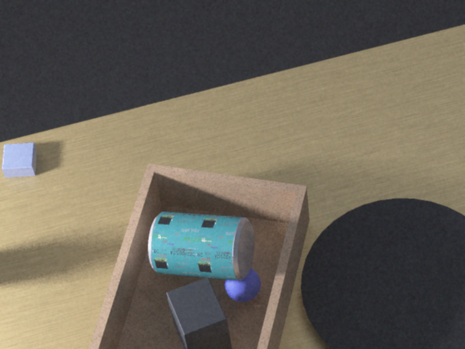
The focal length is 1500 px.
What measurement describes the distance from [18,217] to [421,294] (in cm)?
52.1

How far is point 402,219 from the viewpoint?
1.848 metres

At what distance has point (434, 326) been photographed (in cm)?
176.8

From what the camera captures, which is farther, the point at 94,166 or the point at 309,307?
the point at 94,166

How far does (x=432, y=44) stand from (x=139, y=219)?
0.492 m

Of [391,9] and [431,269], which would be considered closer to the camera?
[431,269]

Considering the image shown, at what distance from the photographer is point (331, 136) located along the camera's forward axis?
1.944 metres

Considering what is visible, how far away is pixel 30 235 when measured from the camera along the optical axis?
189.6cm

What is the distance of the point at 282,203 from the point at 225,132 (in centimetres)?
17.1

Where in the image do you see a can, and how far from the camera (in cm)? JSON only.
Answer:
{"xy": [201, 246], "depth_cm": 173.7}

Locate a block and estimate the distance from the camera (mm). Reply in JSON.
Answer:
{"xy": [19, 160], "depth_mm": 1941}

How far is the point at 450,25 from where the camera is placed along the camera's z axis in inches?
113.13

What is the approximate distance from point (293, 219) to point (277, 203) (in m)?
0.059

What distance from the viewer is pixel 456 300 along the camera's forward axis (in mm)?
1785

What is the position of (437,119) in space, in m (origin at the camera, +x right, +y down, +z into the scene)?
(0.266, -0.071, 1.945)

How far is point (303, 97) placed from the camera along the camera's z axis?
198.5 centimetres

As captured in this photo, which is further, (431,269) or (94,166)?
(94,166)

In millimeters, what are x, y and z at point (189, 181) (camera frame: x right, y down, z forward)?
(-53, 8, 1843)

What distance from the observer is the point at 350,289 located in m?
1.807
